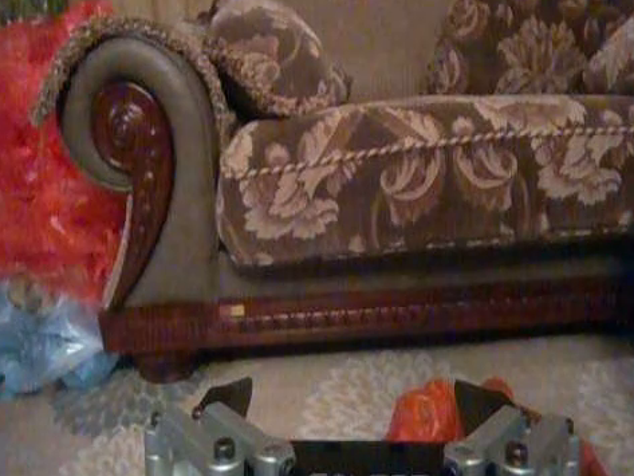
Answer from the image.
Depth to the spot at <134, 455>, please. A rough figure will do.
~89 cm
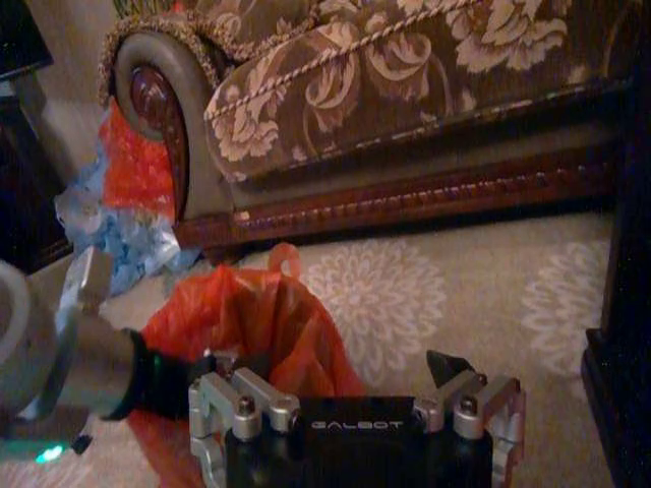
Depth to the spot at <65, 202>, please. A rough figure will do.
~133 cm
